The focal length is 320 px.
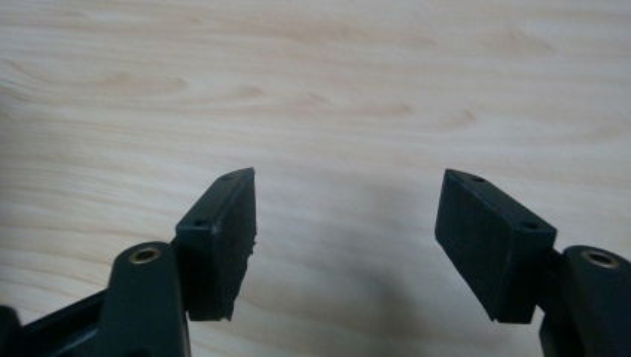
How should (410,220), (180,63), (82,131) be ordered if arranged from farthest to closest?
(180,63), (82,131), (410,220)

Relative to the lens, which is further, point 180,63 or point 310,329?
point 180,63

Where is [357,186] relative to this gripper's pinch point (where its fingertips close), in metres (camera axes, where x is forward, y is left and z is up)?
(0.042, -0.012, 0.002)

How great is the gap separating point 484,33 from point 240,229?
0.665 ft

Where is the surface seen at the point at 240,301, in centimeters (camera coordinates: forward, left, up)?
(13.1, 3.0, -5.0)

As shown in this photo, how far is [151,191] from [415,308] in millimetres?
134

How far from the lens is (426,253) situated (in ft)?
0.447

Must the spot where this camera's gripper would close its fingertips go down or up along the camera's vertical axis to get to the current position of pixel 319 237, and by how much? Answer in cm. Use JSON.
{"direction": "down", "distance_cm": 2.0}

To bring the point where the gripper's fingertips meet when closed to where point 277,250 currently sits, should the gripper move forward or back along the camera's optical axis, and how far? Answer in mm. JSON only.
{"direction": "forward", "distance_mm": 29}

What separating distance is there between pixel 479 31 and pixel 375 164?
0.405ft

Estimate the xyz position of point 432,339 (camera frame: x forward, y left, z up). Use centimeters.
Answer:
(12.0, -4.4, -6.0)

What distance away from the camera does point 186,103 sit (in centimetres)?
19.1

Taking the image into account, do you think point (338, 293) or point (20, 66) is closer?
point (338, 293)

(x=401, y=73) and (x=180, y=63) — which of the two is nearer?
(x=401, y=73)

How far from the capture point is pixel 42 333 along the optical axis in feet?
0.194

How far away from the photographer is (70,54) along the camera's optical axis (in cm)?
22.6

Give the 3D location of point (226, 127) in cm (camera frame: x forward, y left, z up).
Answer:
(17.9, 4.9, 2.8)

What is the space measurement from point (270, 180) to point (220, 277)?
89 mm

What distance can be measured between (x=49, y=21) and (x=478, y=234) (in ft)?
1.080

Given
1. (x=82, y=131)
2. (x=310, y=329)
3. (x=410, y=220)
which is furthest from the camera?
(x=82, y=131)

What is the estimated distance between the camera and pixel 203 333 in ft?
0.414

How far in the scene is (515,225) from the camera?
0.070m

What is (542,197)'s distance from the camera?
0.145 m

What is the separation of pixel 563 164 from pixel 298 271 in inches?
5.27

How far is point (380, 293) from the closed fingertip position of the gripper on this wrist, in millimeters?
46

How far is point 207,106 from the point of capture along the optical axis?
18.9 centimetres

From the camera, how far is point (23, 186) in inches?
6.64
